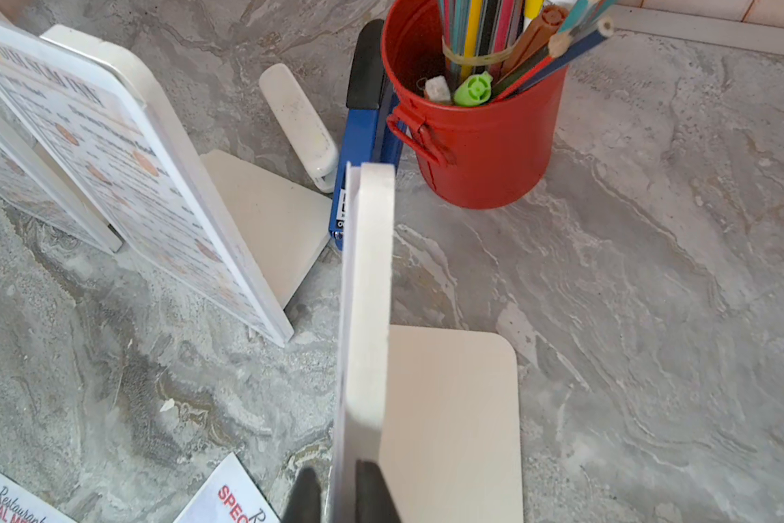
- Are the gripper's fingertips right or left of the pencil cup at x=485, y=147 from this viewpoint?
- Left.
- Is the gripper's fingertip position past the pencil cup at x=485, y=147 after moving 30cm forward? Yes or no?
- Yes.
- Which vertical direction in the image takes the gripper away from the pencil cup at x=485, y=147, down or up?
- Down.
